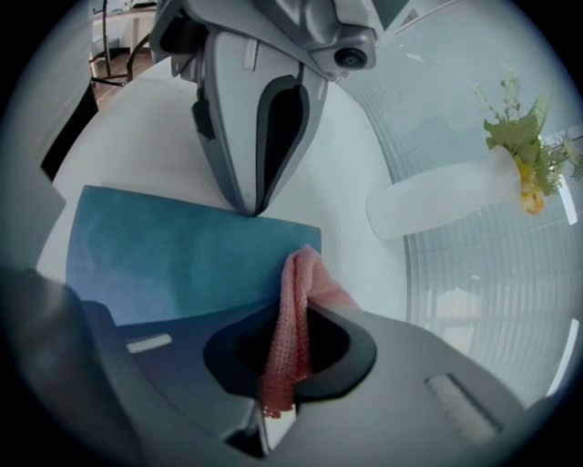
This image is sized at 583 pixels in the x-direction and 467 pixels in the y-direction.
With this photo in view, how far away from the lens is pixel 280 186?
109 millimetres

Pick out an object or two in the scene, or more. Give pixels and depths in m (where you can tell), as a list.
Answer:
- pink cloth (296,287): 0.107 m
- blue notebook (174,256): 0.075 m
- white tabletop (138,147)

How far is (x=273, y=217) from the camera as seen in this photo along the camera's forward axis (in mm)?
136

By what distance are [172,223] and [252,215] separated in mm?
60

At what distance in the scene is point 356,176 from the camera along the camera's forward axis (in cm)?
25.0

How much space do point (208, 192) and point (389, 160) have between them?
23.09 inches

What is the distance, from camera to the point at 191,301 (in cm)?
7.5

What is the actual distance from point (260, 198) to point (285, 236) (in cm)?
4.5

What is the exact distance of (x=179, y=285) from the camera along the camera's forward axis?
7.3 centimetres

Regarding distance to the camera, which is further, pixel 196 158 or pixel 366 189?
pixel 366 189

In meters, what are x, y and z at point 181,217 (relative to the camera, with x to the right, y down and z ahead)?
(-0.081, -0.010, 0.081)

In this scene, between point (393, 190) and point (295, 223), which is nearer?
point (295, 223)

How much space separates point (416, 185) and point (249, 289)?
273 millimetres

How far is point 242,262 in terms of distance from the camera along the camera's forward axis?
10.1 cm

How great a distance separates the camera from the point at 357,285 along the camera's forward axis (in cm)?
18.7

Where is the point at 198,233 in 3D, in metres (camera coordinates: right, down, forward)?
(-0.069, 0.001, 0.086)

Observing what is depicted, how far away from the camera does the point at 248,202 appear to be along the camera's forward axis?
9.2cm
